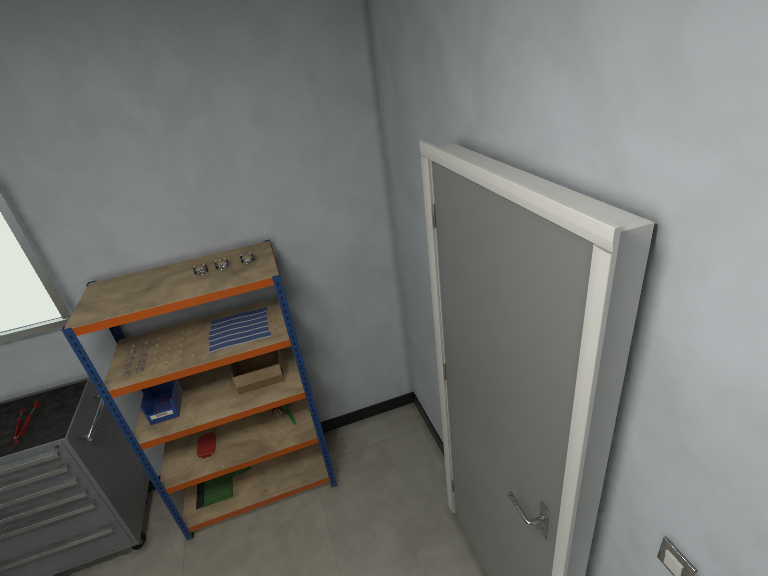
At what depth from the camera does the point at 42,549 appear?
7.392 feet

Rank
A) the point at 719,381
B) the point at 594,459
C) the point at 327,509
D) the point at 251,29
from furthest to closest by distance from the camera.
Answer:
the point at 327,509 > the point at 251,29 > the point at 594,459 > the point at 719,381

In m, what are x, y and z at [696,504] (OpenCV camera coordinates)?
(0.660, 0.457, 0.943)

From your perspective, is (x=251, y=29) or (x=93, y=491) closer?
(x=251, y=29)

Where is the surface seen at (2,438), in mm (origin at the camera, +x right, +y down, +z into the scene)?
(-1793, 707, 2097)

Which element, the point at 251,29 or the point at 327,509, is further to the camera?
the point at 327,509

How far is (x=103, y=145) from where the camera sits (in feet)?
6.473

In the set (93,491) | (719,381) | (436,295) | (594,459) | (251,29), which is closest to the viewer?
(719,381)

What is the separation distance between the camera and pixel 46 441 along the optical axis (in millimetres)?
2045

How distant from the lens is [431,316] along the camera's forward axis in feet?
7.765

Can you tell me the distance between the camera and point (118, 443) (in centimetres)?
253.3

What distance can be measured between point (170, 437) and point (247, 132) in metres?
1.546

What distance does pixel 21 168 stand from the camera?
1.917 metres

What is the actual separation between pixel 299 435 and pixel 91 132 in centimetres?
182.3

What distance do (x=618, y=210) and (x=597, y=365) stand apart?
1.061 ft

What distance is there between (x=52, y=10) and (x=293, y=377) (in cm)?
190.3

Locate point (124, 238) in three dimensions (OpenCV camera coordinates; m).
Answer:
(-1.263, -0.241, 2.172)

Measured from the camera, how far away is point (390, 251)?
2.670 metres

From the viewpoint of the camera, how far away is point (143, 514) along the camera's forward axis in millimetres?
2603

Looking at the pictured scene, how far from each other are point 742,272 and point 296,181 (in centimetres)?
196.6

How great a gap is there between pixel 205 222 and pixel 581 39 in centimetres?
188.5

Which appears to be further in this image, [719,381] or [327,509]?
[327,509]

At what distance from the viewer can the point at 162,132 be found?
202.2 cm
